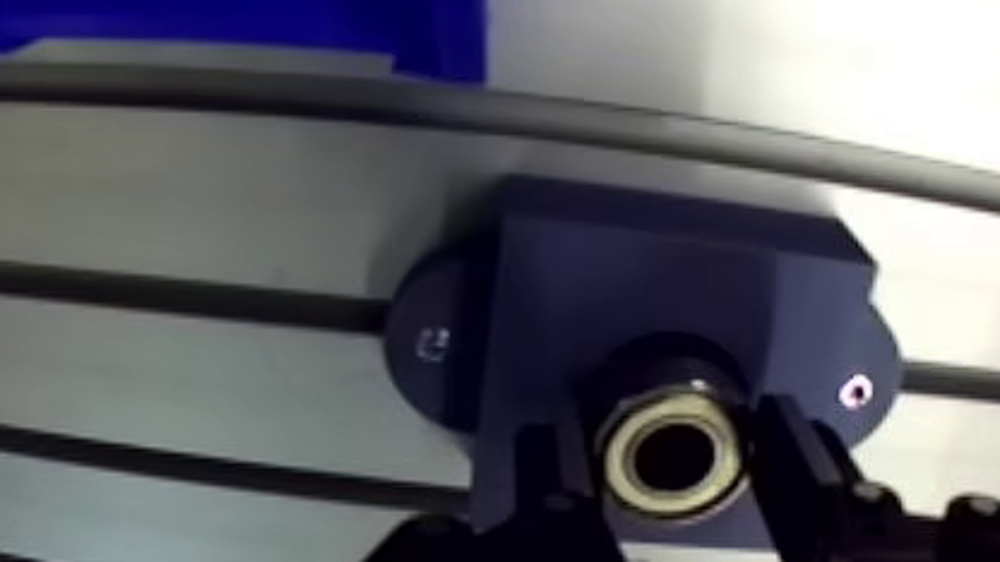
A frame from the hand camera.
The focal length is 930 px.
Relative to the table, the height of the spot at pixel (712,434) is 3.8 centimeters.
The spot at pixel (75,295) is 0.0 centimeters above the table.
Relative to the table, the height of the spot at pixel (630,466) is 4.0 centimeters.
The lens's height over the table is 18.4 centimeters.
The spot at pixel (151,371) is 0.0 centimeters above the table.
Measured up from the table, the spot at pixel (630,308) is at 2.6 centimeters.
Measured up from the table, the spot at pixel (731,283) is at 2.5 centimeters.
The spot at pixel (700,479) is 4.0 centimeters above the table.
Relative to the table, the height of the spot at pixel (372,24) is 4.3 centimeters.
